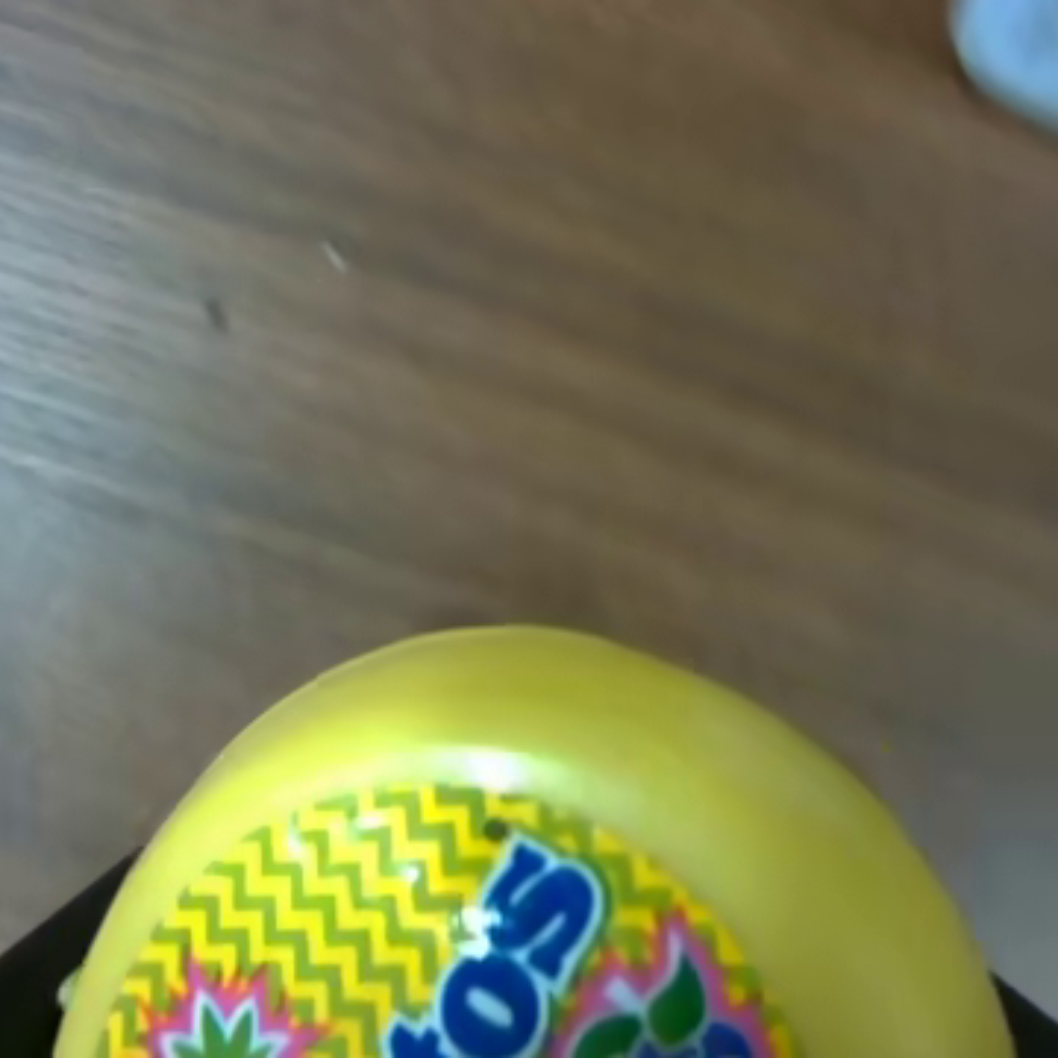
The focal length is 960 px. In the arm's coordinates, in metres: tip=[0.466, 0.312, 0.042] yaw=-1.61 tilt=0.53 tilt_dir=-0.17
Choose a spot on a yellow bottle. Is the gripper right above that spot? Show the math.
Yellow bottle: pixel (515, 853)
Where the gripper would land: (494, 876)
Offset right in the image ≈ -0.001 m
Offset up in the image ≈ 0.011 m
Image right, in the arm's axes = (cos(yaw), sin(yaw)) = (cos(-1.61), sin(-1.61)) = (-0.039, -0.999)
Image up, in the arm's axes = (-sin(yaw), cos(yaw)) = (0.999, -0.039)
Move = offset right × image right + offset up × image up = -0.001 × (-0.039, -0.999) + 0.011 × (0.999, -0.039) = (0.011, 0.001) m
Target = tip + move = (0.466, 0.312) + (0.011, 0.001) = (0.477, 0.313) m
Length of the move = √(0.011² + 0.001²) = 0.011 m
Lined up (within 0.02 m)? 0.011 < 0.02, so yes
